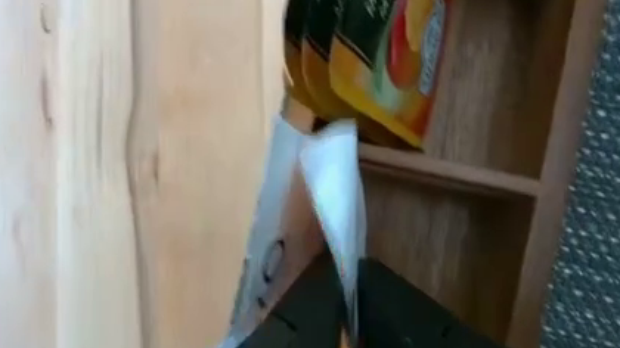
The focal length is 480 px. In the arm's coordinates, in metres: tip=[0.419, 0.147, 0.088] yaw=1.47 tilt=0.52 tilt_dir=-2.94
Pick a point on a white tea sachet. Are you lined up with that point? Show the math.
White tea sachet: at (321, 204)
Where the gripper would land: (369, 272)
Error right in the picture ≈ -0.005 m
Error up in the picture ≈ 0.015 m
Picture right, in the arm's axes = (cos(yaw), sin(yaw)) = (cos(1.47), sin(1.47)) = (0.101, 0.995)
Picture up, in the arm's axes = (-sin(yaw), cos(yaw)) = (-0.995, 0.101)
Move = error right × picture right + error up × picture up = -0.005 × (0.101, 0.995) + 0.015 × (-0.995, 0.101) = (-0.015, -0.003) m
Goal = tip + move = (0.419, 0.147) + (-0.015, -0.003) = (0.404, 0.144) m
Length of the move = √((-0.015)² + (-0.003)²) = 0.015 m
Lined up (within 0.02 m)? 0.015 < 0.02, so yes
